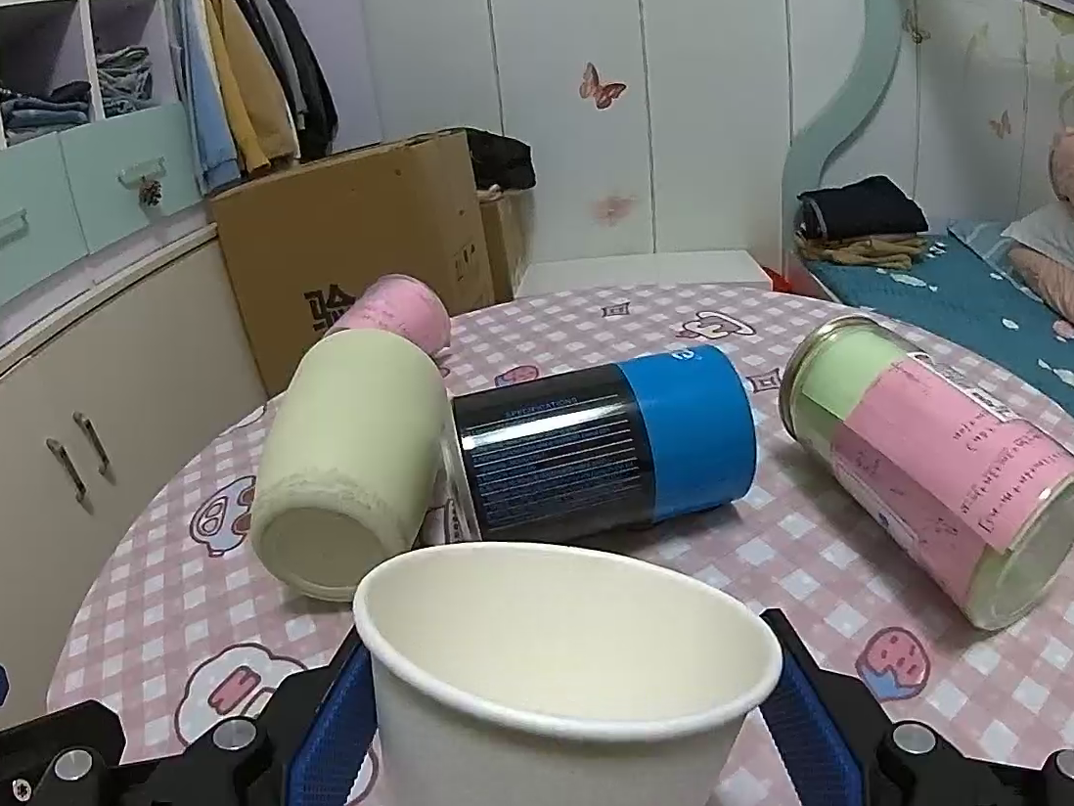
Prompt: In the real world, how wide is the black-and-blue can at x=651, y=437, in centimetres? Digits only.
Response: 5.9

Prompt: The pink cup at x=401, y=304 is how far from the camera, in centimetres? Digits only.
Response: 36.9

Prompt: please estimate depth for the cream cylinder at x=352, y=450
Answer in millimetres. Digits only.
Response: 205

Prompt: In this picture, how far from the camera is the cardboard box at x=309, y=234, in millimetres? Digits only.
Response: 941

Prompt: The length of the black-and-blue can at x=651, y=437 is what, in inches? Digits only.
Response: 4.4

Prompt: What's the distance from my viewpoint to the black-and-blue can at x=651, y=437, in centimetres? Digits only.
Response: 21.0

